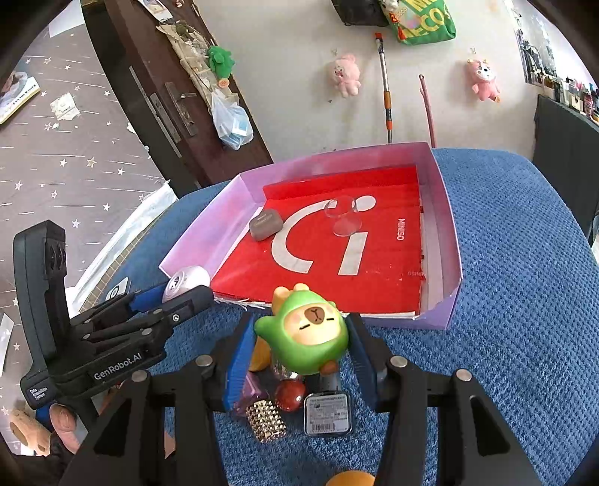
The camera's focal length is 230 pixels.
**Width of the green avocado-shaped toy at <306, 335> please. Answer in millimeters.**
38mm.

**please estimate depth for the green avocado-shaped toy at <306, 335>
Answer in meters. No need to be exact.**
0.10m.

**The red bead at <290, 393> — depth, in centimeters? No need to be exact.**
15cm.

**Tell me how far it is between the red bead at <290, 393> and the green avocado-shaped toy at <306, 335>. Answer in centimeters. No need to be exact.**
8cm.

